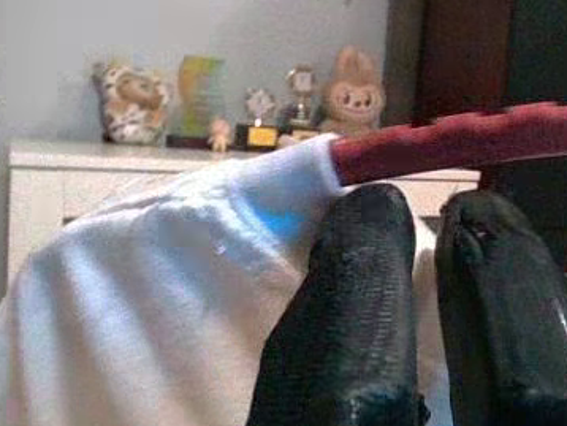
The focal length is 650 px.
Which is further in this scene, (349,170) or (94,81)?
(94,81)

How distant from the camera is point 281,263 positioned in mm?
101

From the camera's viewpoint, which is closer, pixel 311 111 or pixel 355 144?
pixel 355 144

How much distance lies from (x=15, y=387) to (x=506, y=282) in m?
0.104

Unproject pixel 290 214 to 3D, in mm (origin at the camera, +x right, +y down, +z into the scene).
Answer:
(1, 0, 102)

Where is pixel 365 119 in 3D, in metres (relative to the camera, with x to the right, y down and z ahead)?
(0.165, -0.187, 1.273)

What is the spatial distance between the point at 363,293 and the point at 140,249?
5.8cm

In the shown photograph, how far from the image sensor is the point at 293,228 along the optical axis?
102 millimetres

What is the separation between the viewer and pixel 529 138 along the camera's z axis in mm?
87

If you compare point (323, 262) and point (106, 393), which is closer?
point (323, 262)

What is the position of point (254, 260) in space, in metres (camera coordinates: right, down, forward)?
(-0.004, 0.007, 0.103)

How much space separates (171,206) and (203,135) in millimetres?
1078

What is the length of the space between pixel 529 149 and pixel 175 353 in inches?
2.59

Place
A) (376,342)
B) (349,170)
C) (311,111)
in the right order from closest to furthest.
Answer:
(376,342) < (349,170) < (311,111)

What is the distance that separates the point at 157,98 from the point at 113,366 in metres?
1.095

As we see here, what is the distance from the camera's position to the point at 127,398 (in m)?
0.114

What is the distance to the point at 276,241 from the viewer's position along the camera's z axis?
10.3 centimetres

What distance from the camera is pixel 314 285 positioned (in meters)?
0.073

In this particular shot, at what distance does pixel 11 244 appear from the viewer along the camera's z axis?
87.3 cm

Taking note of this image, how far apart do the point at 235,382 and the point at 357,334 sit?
48 millimetres

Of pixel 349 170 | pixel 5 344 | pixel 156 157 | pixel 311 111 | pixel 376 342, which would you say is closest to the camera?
pixel 376 342

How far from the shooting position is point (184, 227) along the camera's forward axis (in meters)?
0.110

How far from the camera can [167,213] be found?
0.367 ft
